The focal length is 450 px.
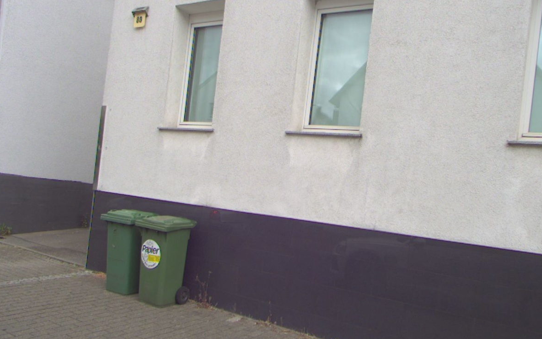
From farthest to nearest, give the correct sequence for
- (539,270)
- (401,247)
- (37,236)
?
(37,236)
(401,247)
(539,270)

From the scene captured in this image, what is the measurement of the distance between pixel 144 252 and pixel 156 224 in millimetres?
328

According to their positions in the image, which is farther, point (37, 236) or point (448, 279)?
point (37, 236)

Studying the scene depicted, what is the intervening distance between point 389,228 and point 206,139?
2374 millimetres

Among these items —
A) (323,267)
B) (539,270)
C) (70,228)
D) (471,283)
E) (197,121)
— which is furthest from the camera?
(70,228)

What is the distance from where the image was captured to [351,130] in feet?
15.6

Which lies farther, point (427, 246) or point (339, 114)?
point (339, 114)

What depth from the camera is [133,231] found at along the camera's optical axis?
16.7 feet

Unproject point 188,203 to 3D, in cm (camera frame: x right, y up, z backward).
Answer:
(-98, -39, -541)

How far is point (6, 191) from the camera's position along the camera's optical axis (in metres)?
8.12

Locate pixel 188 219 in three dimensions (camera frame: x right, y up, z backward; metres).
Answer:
(-0.97, -0.56, -5.33)

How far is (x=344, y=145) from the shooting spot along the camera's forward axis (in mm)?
4454

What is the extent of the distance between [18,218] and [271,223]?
583cm

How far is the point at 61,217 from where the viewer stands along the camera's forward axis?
9.05 meters

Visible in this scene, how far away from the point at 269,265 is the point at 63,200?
600cm

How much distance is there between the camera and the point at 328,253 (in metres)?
4.41

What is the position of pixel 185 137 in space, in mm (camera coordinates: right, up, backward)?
(-1035, 364, -5540)

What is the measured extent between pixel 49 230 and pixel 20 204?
77 cm

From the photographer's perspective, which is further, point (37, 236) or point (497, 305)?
point (37, 236)

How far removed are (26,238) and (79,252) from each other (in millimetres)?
1382

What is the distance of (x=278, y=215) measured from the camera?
15.6 feet

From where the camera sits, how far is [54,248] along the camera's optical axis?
24.7ft

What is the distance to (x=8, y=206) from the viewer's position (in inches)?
322
